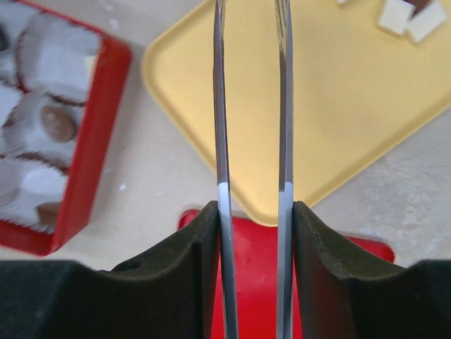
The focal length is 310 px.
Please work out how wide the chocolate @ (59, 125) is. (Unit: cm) That'd be about 2.7 cm.
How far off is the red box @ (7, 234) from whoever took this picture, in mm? It's about 282 mm away.
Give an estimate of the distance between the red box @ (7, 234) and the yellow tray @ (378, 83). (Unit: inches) Roughly 15.2 in.
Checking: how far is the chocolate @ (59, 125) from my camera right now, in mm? The camera is 282 mm from the chocolate @ (59, 125).
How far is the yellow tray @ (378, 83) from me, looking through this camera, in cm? I'd estimate 31.3 cm.
